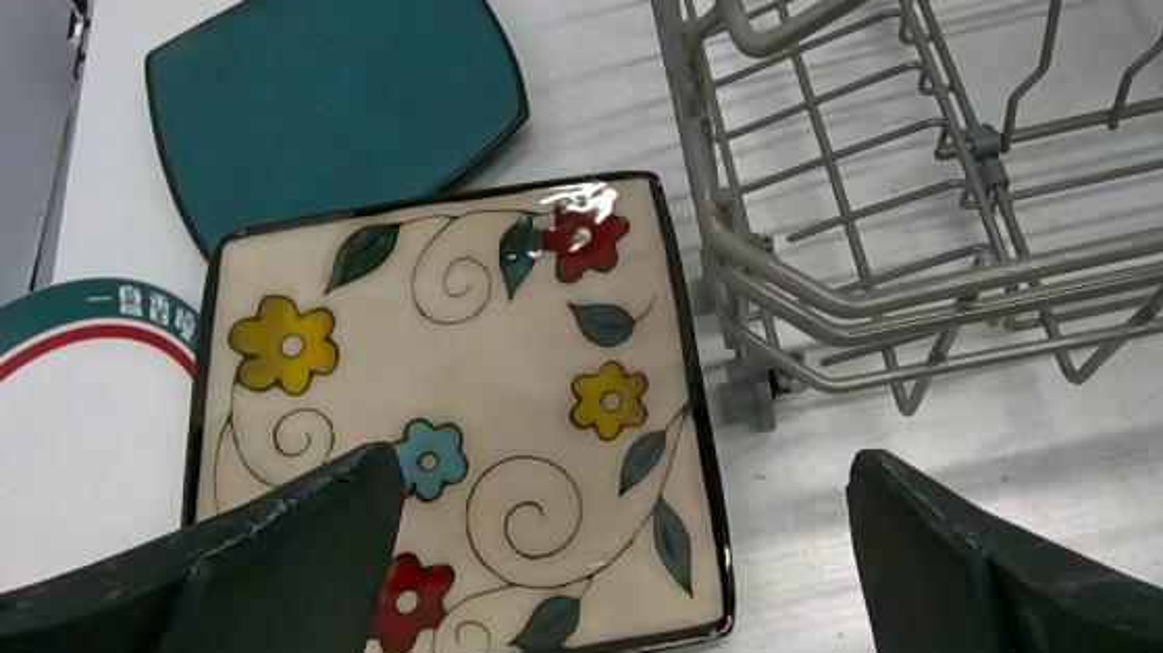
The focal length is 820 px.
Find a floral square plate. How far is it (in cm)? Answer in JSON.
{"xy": [502, 333], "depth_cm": 35.6}
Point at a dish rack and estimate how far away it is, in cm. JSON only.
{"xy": [1001, 115], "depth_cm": 37.1}
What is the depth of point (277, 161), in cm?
40.8
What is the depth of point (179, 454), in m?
0.366
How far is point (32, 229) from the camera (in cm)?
47.7
